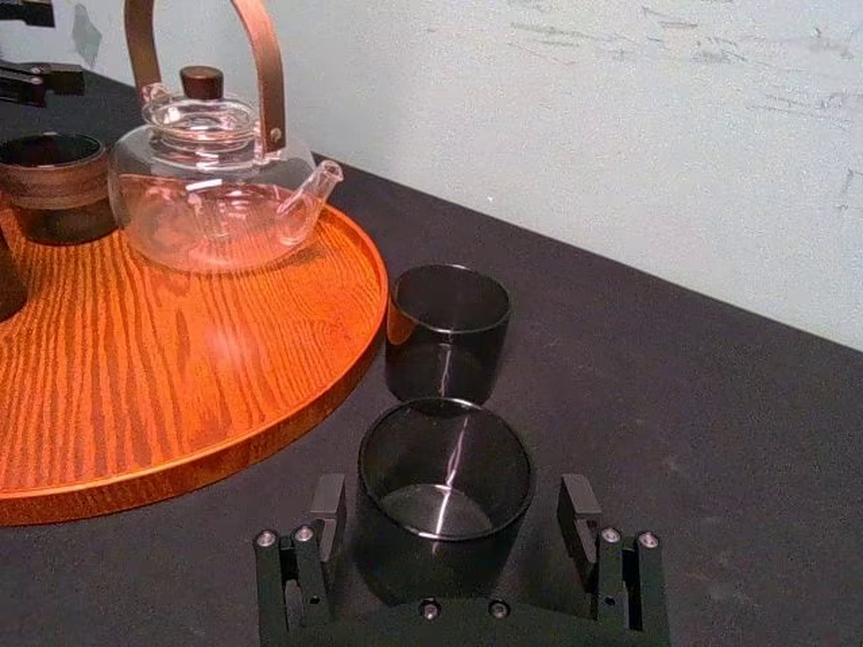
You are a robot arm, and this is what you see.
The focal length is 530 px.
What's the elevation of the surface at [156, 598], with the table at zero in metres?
0.000 m.

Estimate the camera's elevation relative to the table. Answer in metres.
0.212 m.

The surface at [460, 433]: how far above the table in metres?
0.030 m.

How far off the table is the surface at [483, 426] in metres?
0.039 m.

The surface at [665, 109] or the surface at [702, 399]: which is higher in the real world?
The surface at [665, 109].

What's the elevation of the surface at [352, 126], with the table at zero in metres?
0.038 m.

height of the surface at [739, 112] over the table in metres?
0.133 m.

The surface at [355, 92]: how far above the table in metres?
0.072 m.

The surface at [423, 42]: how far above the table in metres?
0.131 m.

